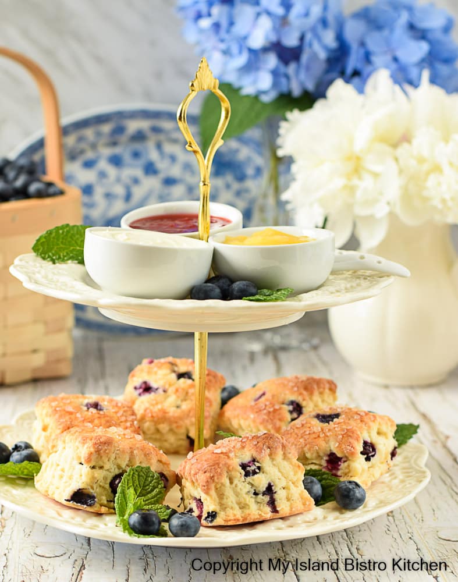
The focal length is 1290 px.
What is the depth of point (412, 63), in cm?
97.3
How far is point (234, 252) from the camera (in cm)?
66.6
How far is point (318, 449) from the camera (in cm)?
70.7
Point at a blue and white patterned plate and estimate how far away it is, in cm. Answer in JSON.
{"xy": [146, 171], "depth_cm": 111.4}
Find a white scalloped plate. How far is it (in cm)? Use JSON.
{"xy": [193, 309], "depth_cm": 62.5}
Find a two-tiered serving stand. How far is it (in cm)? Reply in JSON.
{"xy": [202, 324], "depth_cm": 65.5}
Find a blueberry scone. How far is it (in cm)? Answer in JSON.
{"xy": [96, 467], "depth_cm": 67.4}
